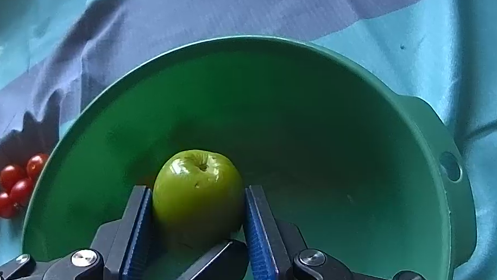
Prompt: Tell me how wide the round green apple is. In centimeters, please. Number only.
Response: 3.1

Prompt: How far is the round green plastic bowl from where the picture was taken? In centimeters, please. Number only.
Response: 12.7

Prompt: Using depth, how far is the round green plastic bowl at (x=397, y=258) from the round green apple at (x=198, y=196)? In centimeters, please. Number only.
Response: 10.4

